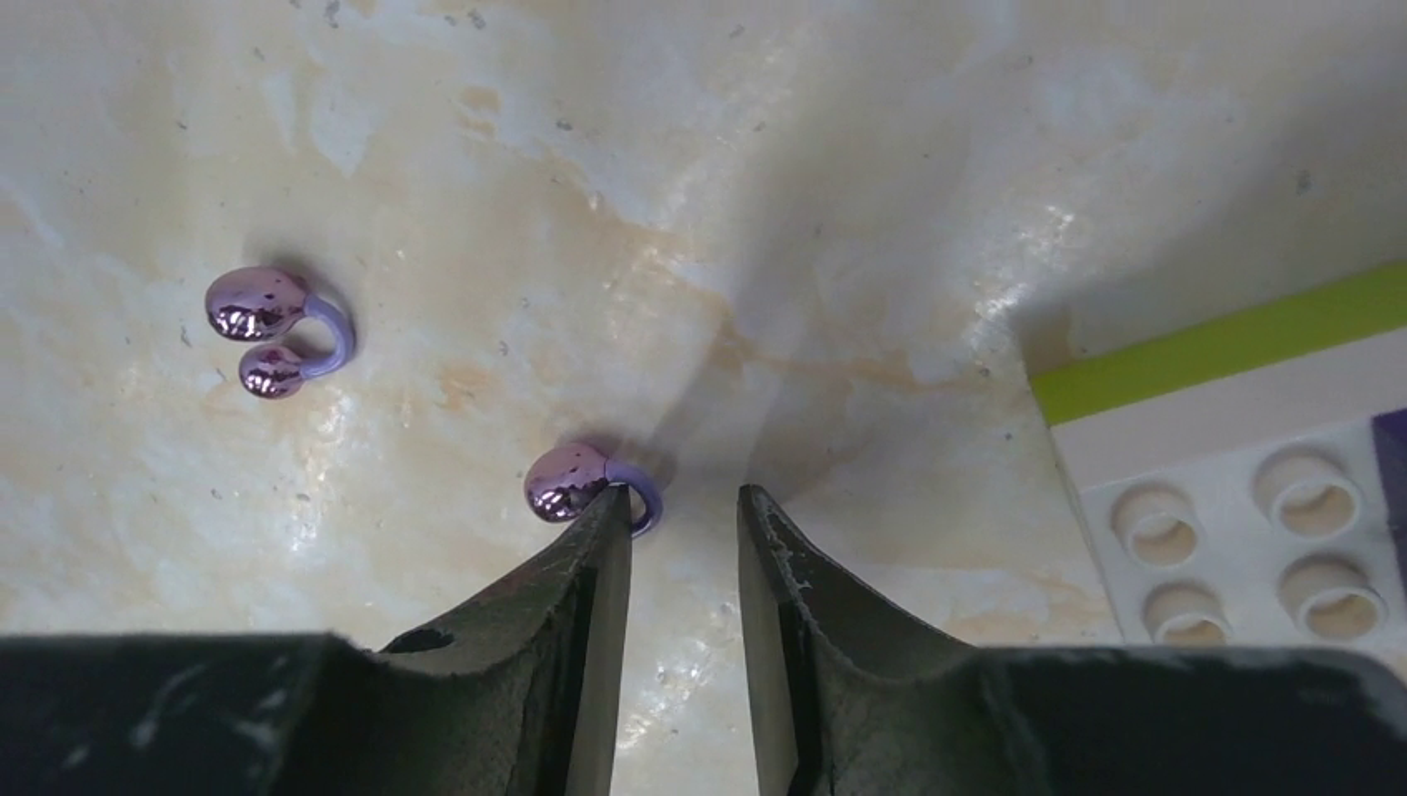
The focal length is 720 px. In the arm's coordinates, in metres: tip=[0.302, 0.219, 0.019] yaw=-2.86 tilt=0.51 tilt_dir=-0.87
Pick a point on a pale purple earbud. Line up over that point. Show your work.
Pale purple earbud: at (261, 299)
Going straight down, the gripper lands at: (690, 490)
Gap right in the image ≈ -0.086 m
Gap up in the image ≈ 0.040 m
Image right, in the arm's axes = (cos(yaw), sin(yaw)) = (cos(-2.86), sin(-2.86)) = (-0.961, -0.278)
Image up, in the arm's axes = (-sin(yaw), cos(yaw)) = (0.278, -0.961)
Move = gap right * image right + gap up * image up = -0.086 * (-0.961, -0.278) + 0.040 * (0.278, -0.961) = (0.094, -0.015) m
New position = tip + move = (0.302, 0.219) + (0.094, -0.015) = (0.396, 0.204) m
Length of the move = sqrt(0.094^2 + (-0.015)^2) = 0.095 m
Lined up before moving (within 0.02 m)? 0.095 >= 0.02, so no
